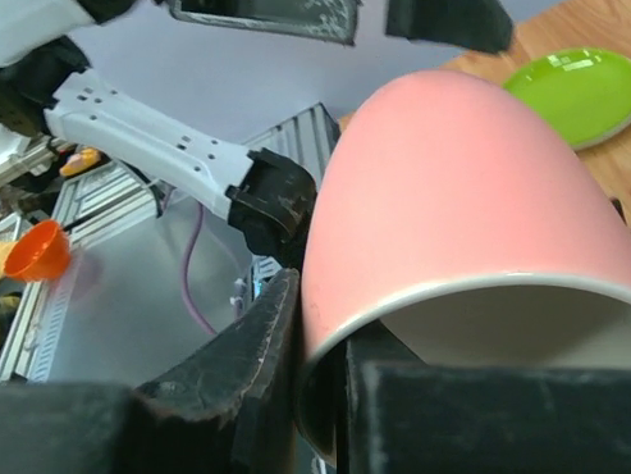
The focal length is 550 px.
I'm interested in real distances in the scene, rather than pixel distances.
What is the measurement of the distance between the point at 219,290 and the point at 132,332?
140mm

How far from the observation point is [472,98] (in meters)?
0.136

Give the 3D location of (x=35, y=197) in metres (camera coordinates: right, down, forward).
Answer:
(-0.674, -0.095, 1.348)

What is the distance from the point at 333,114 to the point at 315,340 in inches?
31.12

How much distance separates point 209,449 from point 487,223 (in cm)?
6.2

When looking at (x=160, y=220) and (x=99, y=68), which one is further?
(x=160, y=220)

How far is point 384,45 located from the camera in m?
0.788

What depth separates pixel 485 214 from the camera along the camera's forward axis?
0.314 feet

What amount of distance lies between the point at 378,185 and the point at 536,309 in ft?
0.209

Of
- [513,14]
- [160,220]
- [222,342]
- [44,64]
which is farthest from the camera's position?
[160,220]

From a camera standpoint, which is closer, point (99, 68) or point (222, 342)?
point (222, 342)

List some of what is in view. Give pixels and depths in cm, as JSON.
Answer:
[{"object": "lime-green plate", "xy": [575, 94], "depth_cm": 58.1}]

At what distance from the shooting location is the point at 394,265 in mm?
94

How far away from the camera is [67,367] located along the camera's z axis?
0.761m

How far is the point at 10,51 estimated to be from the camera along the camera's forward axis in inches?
18.40

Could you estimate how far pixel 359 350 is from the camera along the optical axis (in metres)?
0.091

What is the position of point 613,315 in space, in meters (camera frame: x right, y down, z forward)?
(0.069, 0.018, 0.124)

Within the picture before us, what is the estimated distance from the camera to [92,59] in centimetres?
76.4
